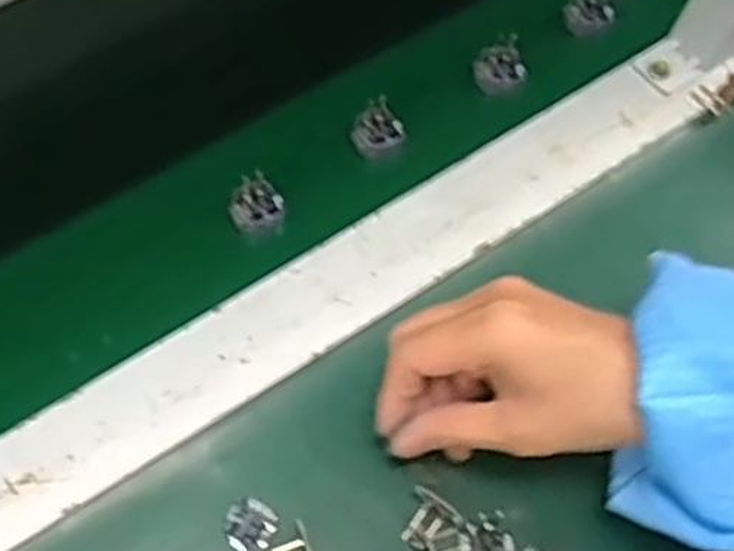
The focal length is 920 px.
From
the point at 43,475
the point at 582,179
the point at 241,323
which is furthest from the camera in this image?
the point at 582,179

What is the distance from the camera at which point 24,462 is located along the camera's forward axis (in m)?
0.42

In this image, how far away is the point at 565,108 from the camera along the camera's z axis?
53.2cm

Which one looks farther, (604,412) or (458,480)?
(458,480)

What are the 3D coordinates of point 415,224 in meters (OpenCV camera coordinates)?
(0.025, -0.027, 0.502)

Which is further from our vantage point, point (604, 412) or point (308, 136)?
point (308, 136)

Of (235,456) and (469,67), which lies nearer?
(235,456)

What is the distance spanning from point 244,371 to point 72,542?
11.3cm

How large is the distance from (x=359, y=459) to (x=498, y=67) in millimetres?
252

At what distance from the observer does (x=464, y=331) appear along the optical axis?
1.267 ft

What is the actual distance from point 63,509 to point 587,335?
244 millimetres

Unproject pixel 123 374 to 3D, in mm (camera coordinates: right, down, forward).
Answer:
(-120, 49, 442)

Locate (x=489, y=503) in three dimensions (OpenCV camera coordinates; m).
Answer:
(0.055, 0.105, 0.437)

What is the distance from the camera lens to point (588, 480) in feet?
1.43

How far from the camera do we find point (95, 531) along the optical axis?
0.41 metres

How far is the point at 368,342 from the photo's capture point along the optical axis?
0.46 m

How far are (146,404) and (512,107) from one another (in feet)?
0.91

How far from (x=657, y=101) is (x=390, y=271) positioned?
0.19m

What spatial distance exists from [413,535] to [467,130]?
0.784 ft

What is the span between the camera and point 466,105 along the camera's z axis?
548mm

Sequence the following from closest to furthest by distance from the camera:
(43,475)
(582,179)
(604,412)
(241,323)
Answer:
(604,412), (43,475), (241,323), (582,179)

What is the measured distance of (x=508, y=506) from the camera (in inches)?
17.21

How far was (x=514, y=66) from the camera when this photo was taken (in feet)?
1.83
